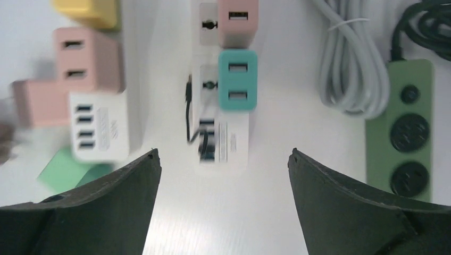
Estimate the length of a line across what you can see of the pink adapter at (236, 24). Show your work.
Physical span ~ 2.5 cm
Edges: (218, 24), (257, 24)
Span in the image = 257 - 218 = 39 px
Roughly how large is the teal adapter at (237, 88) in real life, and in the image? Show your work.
Physical span ~ 4.0 cm
Edges: (237, 49), (237, 110)
Span in the image = 110 - 49 = 61 px
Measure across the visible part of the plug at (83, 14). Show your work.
Physical span ~ 3.7 cm
Edges: (64, 14), (116, 14)
Span in the image = 116 - 64 = 52 px
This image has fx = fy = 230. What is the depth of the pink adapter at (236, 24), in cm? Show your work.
Depth = focal length * physical span / span in the image = 230 * 2.5 / 39 = 14.7 cm
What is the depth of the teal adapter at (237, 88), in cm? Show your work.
Depth = focal length * physical span / span in the image = 230 * 4.0 / 61 = 15.1 cm
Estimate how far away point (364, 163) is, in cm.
24.1
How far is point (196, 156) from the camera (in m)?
0.20
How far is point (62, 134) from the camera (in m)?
0.22
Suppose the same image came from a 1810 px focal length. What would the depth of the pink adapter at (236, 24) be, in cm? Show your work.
Depth = focal length * physical span / span in the image = 1810 * 2.5 / 39 = 116.0 cm
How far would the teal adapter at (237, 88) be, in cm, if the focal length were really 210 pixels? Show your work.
Depth = focal length * physical span / span in the image = 210 * 4.0 / 61 = 13.8 cm
